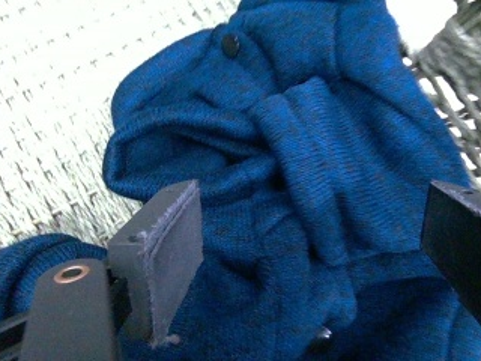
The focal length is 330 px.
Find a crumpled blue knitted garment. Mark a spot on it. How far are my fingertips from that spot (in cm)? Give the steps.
Where the fingertips would meet: at (312, 202), depth ≈ 11.4 cm
Crumpled blue knitted garment: at (304, 173), depth ≈ 13.6 cm
Ahead = object depth - fingertip depth = 13.6 - 11.4 = 2.2 cm
Right of the fingertips ≈ -0.1 cm
Down from the fingertips ≈ -1.0 cm
Distance = √(ahead² + right² + down²) = √(2.2² + (-0.1)² + (-1.0)²) = 2.4 cm
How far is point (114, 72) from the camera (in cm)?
20.0
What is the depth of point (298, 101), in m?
0.14
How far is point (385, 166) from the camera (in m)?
0.14
